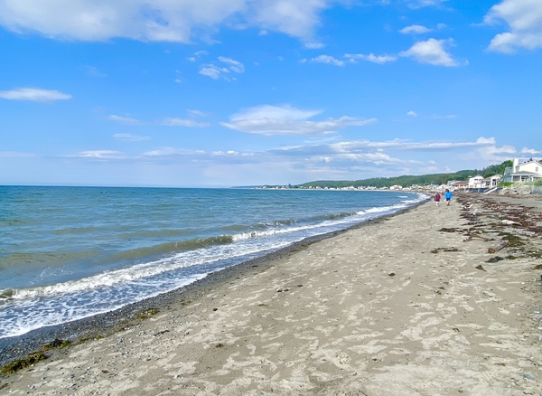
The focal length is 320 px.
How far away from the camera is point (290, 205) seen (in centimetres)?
5288

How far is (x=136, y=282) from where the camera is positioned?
417 inches

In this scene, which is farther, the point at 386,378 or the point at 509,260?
the point at 509,260

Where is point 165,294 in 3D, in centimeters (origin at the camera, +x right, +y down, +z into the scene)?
(-297, 271, 911)

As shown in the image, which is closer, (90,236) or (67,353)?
(67,353)

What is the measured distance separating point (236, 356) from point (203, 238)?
14.0 metres

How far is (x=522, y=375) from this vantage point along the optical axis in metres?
3.80

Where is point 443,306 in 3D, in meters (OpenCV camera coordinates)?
(3.34, 2.10, 6.23)

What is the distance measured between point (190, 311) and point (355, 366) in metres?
4.21

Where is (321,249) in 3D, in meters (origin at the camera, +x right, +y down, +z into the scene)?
(2.27, 2.31, 14.62)

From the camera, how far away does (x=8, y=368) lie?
16.6 ft

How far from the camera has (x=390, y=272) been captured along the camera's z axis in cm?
923

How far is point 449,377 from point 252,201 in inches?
2451

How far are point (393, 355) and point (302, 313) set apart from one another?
91.4 inches

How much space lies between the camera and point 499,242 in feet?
39.7

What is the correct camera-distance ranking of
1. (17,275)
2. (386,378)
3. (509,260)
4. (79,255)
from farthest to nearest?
(79,255) → (17,275) → (509,260) → (386,378)

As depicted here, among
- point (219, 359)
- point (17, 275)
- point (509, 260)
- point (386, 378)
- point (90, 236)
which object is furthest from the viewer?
point (90, 236)

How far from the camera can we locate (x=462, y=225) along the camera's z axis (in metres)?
18.8

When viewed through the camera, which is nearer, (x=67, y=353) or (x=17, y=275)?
(x=67, y=353)

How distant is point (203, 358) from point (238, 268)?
23.7 ft

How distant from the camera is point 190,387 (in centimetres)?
416

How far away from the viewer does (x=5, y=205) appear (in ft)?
134

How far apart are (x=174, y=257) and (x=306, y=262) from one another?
620 centimetres
